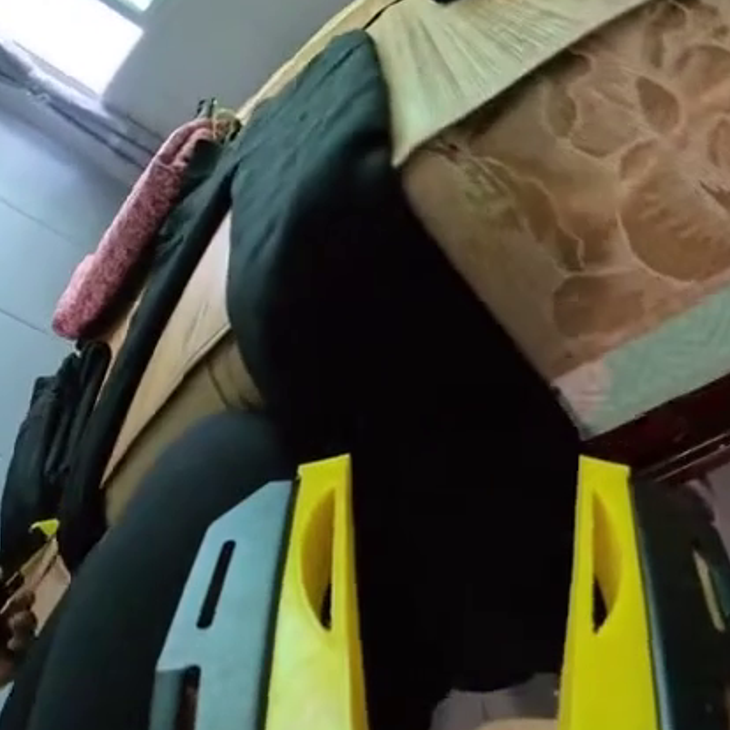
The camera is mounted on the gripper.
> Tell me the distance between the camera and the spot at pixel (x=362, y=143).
It's about 29.2 centimetres away.
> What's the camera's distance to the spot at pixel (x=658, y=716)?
About 4.7 centimetres.
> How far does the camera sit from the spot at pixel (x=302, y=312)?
I'd estimate 28.5 centimetres.
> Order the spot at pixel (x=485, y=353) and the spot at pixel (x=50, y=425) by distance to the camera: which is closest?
The spot at pixel (x=485, y=353) is closer to the camera.
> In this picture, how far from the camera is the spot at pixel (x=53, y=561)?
That's 62.9 centimetres.
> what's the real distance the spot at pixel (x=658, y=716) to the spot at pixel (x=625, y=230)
Just about 23.7 centimetres.
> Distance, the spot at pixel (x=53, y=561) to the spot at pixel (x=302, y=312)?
It comes to 62.9 centimetres.
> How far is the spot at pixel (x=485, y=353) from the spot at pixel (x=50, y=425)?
82.3 centimetres or so.
